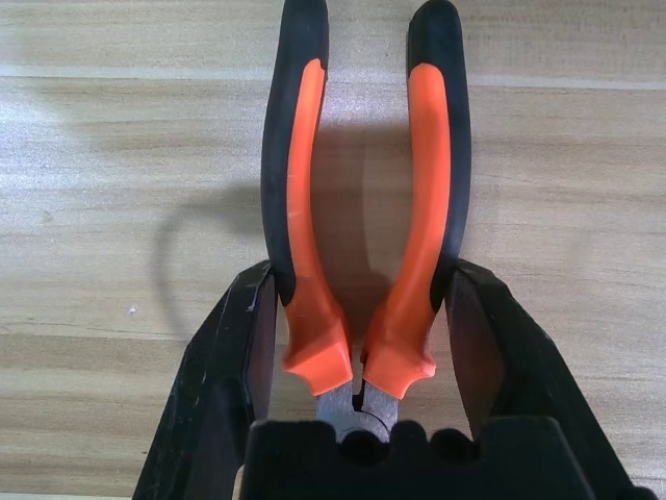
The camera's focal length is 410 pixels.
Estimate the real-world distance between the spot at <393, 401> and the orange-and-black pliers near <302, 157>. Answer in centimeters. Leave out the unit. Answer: 6.8
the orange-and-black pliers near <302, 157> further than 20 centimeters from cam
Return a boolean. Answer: false
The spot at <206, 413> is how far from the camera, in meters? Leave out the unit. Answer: 0.071
